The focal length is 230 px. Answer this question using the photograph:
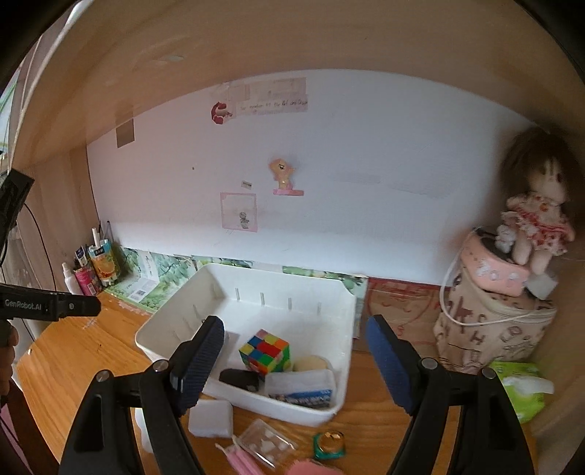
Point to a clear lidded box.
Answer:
(300, 387)

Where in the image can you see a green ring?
(329, 444)

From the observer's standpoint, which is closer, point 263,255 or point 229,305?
point 263,255

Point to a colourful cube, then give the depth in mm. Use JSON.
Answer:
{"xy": [265, 351], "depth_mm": 306}

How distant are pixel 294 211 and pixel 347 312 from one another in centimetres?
20.9

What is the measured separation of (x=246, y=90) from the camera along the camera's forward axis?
28.1 centimetres

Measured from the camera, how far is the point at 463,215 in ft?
0.949

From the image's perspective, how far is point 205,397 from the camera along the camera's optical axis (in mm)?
279

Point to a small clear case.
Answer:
(265, 444)

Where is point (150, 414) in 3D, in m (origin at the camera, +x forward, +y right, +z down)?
(0.045, -0.044, 0.047)

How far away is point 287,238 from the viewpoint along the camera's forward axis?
1.286ft

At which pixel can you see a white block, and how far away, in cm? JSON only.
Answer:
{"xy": [210, 418], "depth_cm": 22.6}

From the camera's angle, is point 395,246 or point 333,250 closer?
point 395,246

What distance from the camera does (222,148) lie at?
34.0cm

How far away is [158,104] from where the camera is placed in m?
0.314

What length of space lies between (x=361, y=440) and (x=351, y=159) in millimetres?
400

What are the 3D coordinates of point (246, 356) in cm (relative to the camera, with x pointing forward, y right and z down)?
(30.3, -7.3, 14.4)

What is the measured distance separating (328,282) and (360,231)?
0.112 metres

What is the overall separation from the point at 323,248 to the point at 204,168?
0.855 feet

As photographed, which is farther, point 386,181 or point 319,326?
point 319,326

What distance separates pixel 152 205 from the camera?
0.436 m

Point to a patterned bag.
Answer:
(490,329)

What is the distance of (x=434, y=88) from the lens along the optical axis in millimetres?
212
